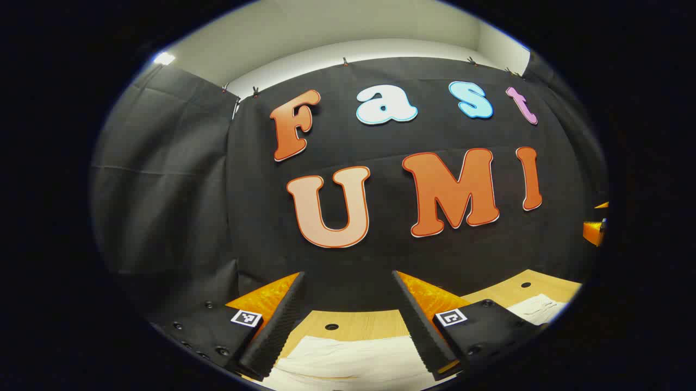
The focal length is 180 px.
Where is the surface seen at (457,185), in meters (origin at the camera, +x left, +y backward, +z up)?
(-0.362, -0.490, 0.048)

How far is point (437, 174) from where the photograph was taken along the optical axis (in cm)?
51.1

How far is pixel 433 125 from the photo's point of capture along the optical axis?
0.508 meters

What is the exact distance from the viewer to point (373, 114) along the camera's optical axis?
58.7cm

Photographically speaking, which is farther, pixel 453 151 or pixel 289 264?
pixel 289 264

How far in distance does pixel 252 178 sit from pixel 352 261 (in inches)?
23.35

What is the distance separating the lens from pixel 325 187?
652 millimetres

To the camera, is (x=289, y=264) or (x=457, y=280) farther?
(x=289, y=264)

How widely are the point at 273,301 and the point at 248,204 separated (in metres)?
0.706

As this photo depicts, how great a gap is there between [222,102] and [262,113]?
31.4 cm

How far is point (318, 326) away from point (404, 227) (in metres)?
0.636

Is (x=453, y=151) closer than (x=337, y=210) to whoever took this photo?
Yes

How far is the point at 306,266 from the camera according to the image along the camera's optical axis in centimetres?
67.9

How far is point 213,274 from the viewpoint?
519mm

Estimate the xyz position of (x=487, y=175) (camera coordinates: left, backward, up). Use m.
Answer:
(-0.477, -0.446, 0.090)

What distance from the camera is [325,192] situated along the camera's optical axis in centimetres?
65.3

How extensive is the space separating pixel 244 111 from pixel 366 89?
65.4 cm

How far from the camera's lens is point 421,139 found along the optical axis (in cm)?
52.9

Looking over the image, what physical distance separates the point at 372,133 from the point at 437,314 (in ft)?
2.055

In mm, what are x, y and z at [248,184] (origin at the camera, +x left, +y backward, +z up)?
(442, -691, 69)

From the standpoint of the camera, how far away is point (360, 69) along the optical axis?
0.610m
